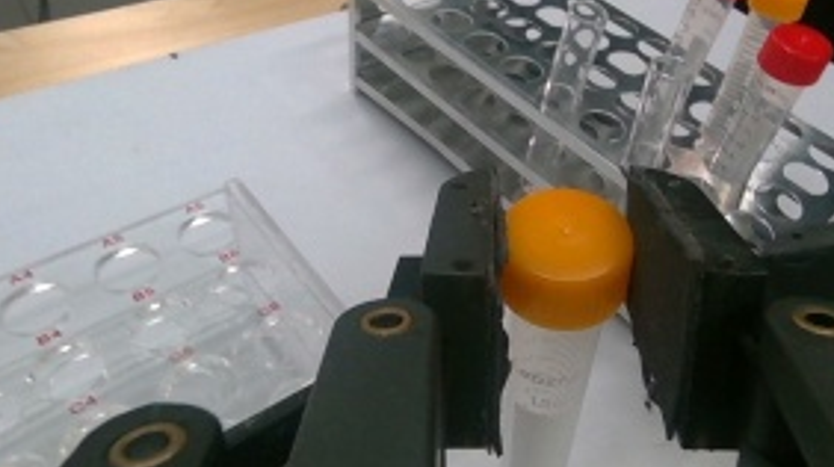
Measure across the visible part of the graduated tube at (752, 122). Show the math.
True size ≈ 6.5 cm
Edge pixels: (713, 184), (811, 29)
Size in the image = √((811 - 713)² + (184 - 29)²) = 183 px
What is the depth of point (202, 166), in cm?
31.4
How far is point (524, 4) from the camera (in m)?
0.321
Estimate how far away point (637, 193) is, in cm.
9.7
